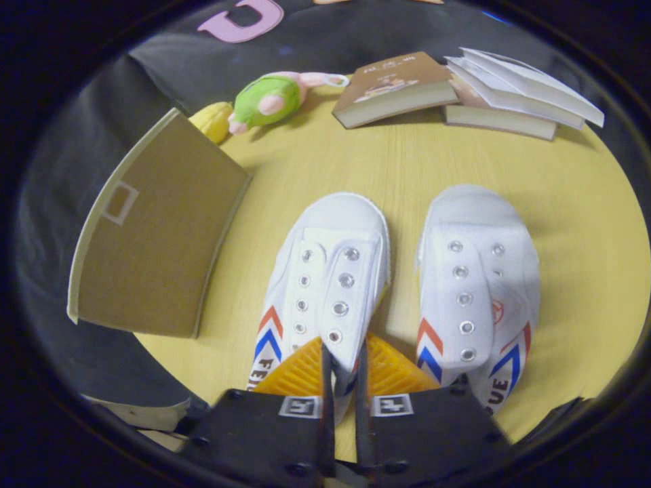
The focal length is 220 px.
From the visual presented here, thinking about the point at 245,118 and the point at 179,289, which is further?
the point at 245,118

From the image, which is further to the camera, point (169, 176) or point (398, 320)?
point (169, 176)

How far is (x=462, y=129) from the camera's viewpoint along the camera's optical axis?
20.2cm

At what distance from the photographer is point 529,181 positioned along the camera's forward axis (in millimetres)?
149

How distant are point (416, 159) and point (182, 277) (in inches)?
12.15

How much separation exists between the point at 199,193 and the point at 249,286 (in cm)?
14.3

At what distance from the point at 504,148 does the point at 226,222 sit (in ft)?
1.215

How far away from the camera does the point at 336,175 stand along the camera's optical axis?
24.9cm

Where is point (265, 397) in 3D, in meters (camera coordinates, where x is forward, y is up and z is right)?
(0.065, -0.069, -0.026)

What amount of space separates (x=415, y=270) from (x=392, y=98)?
22.9cm

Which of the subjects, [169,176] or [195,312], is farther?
[195,312]

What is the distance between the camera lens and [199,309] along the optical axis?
9.67 inches

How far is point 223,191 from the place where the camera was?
27.2cm

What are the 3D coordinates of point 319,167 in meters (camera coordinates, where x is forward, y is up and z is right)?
(0.266, 0.110, -0.010)

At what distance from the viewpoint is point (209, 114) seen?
0.392 metres

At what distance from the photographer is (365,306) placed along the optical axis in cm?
12.5

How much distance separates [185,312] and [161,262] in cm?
7.9

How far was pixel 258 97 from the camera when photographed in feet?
0.911

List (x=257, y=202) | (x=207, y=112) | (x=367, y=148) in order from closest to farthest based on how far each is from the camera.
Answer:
(x=367, y=148) → (x=257, y=202) → (x=207, y=112)

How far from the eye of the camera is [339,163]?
25.5 centimetres

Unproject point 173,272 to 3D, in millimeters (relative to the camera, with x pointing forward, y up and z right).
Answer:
(211, -34, -176)

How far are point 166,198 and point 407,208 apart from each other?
0.253 m

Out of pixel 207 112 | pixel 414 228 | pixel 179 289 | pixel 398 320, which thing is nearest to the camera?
pixel 398 320
